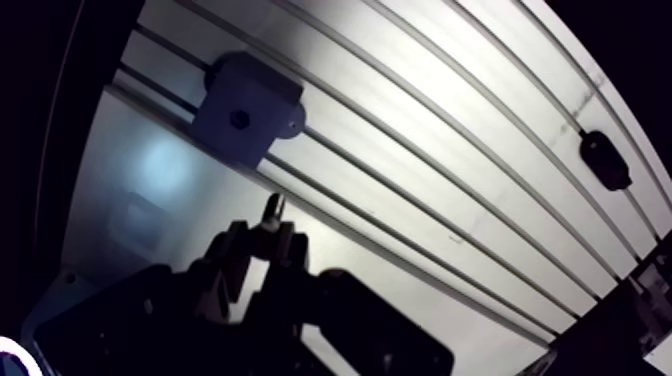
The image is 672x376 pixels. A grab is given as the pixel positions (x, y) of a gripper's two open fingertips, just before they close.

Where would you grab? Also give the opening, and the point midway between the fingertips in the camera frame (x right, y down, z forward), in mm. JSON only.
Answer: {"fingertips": [[208, 85], [286, 132]], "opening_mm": 90, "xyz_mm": [-81, -86, 353]}

